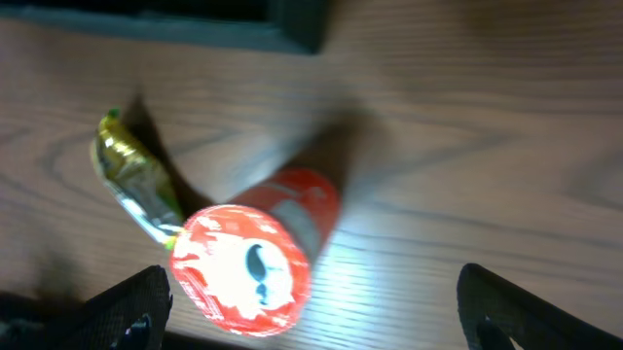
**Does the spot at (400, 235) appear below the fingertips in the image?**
No.

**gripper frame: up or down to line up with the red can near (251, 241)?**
Down.

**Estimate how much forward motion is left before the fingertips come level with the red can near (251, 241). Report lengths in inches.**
2.0 in.

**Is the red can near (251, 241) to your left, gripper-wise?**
Yes.

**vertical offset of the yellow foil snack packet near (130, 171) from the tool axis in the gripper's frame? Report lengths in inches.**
1.1 in down.

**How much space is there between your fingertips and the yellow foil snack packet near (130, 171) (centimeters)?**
20.5 cm.

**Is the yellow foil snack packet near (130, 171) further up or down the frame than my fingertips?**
Up.

